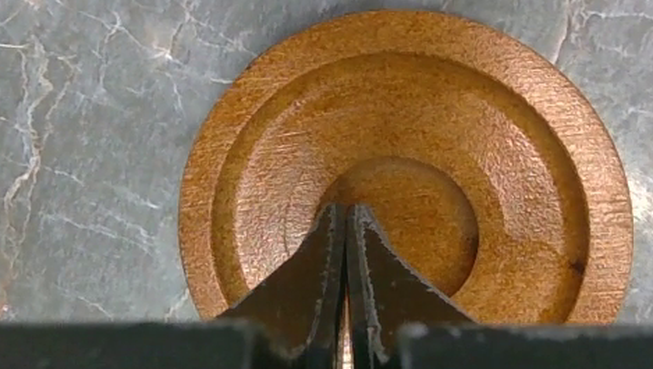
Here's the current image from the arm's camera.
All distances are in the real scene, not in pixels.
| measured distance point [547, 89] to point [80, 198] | 13 cm |
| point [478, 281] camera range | 15 cm |
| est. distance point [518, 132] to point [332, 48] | 5 cm |
